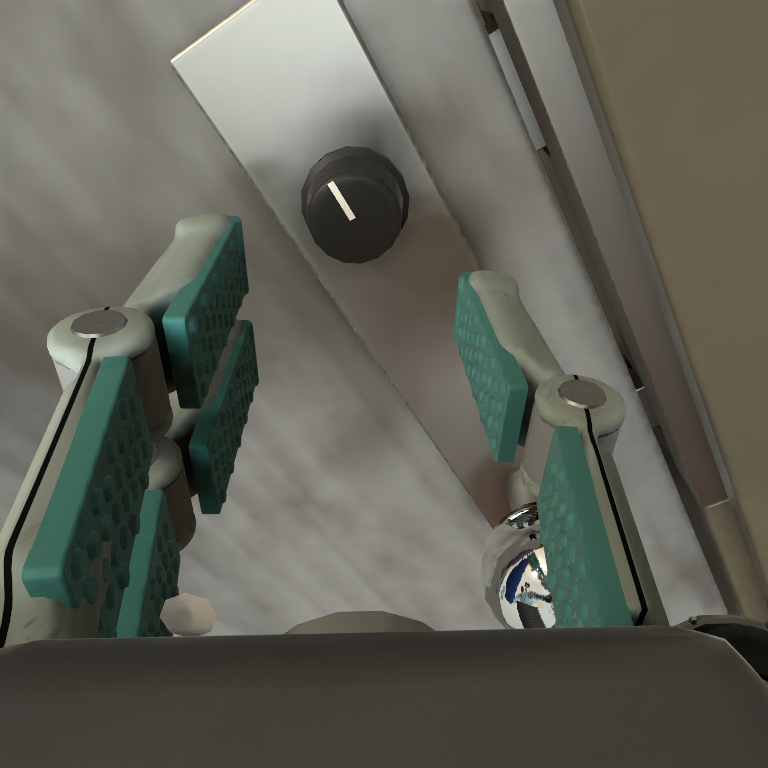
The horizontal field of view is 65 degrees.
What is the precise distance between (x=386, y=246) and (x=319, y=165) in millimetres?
32

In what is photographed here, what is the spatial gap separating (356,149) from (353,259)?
32 mm

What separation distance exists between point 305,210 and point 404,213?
3.1 cm

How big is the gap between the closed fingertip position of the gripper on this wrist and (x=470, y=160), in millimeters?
88

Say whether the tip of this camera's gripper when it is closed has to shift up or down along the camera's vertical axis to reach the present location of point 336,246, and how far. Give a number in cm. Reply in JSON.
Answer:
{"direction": "up", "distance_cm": 3.2}

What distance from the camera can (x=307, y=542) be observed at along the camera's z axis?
283 millimetres

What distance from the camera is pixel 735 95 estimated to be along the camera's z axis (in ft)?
0.49

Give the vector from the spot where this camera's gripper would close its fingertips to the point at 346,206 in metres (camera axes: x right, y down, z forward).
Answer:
(-0.004, -0.042, 0.040)

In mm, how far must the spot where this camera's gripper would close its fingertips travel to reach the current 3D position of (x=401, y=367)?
94

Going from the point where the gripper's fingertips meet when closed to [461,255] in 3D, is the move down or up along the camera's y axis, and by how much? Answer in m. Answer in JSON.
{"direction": "up", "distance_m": 0.034}

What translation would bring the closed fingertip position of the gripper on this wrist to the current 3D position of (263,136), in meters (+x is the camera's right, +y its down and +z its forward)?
(-0.029, -0.064, 0.047)

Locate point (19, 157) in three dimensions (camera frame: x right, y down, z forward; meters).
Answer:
(-0.111, -0.069, 0.184)

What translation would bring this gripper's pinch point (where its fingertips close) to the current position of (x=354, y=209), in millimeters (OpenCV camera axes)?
(-2, -41, 41)

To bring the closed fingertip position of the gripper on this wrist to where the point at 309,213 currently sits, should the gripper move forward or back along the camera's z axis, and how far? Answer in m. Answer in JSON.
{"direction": "forward", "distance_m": 0.042}

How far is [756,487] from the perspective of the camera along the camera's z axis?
22.7cm

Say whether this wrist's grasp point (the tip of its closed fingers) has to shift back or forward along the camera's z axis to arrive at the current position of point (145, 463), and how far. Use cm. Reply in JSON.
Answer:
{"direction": "back", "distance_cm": 4.3}

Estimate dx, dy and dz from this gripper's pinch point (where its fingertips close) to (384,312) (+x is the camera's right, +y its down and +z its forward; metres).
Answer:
(0.007, -0.016, 0.080)

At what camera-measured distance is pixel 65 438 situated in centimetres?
7.0

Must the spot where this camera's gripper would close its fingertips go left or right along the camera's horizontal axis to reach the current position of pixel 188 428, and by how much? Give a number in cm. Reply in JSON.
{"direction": "left", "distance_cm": 3.1}

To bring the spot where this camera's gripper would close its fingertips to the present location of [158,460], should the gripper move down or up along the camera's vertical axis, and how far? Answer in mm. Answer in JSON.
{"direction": "down", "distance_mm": 22}
